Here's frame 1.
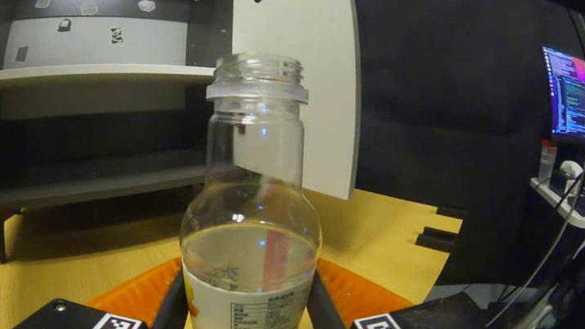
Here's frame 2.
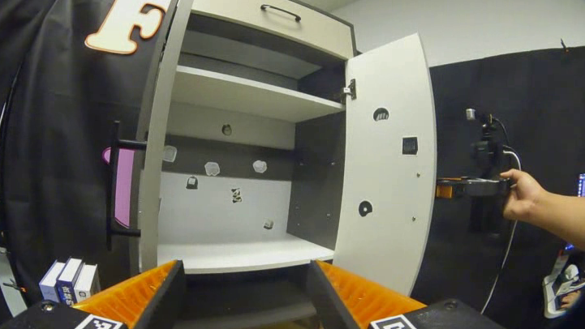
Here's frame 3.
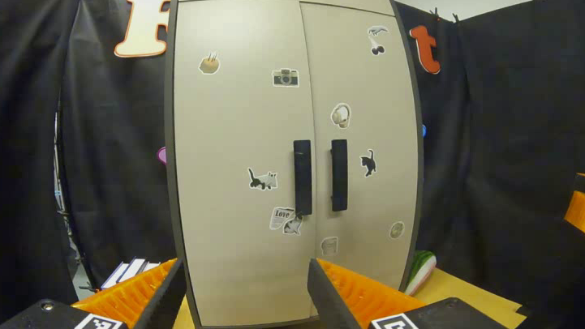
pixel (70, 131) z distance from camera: 57 cm.
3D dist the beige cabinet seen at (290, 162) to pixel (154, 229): 58 cm.
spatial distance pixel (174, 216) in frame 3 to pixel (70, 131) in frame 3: 53 cm.
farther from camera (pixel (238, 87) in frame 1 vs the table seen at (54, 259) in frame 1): The table seen at (54, 259) in frame 1.
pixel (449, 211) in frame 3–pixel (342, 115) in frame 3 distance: 94 cm.
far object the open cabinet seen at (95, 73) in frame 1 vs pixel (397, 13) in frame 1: Pixel (397, 13) in frame 1.
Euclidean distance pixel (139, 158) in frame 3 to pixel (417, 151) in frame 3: 75 cm.
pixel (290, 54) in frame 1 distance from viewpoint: 33 cm.
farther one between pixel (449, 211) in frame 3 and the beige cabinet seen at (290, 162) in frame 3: Pixel (449, 211) in frame 3.
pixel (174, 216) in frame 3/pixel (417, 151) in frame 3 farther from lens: Pixel (417, 151) in frame 3.
